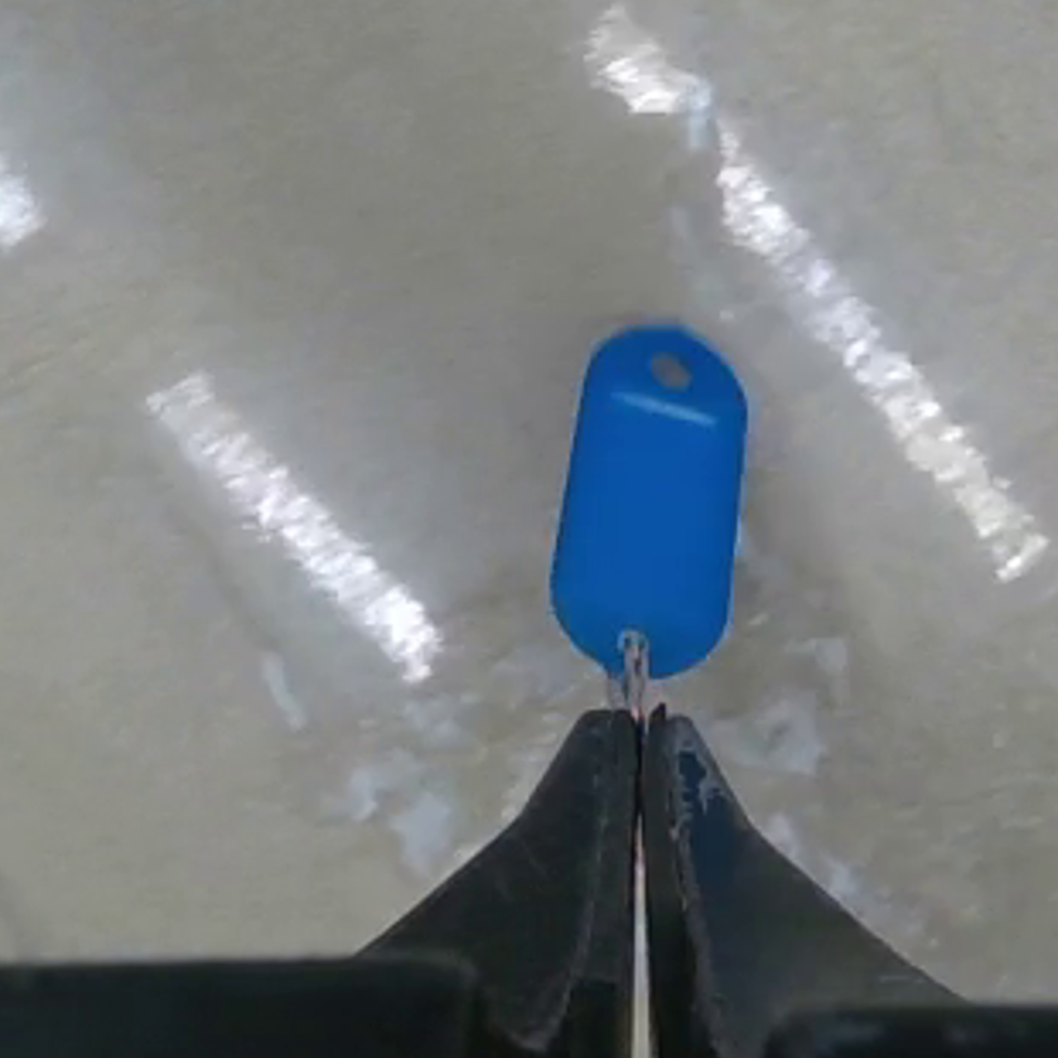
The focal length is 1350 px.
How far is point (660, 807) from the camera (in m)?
0.111
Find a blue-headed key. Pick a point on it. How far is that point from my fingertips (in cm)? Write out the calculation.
Where the fingertips would meet: pixel (638, 738), depth ≈ 14.9 cm
Blue-headed key: pixel (660, 445), depth ≈ 16.2 cm
Ahead = object depth - fingertip depth = 16.2 - 14.9 = 1.3 cm
Right of the fingertips ≈ 0.2 cm
Down from the fingertips ≈ -3.4 cm
Distance = sqrt(ahead^2 + right^2 + down^2) = sqrt(1.3^2 + 0.2^2 + (-3.4)^2) = 3.6 cm
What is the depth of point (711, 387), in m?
0.168
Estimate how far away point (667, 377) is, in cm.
16.7
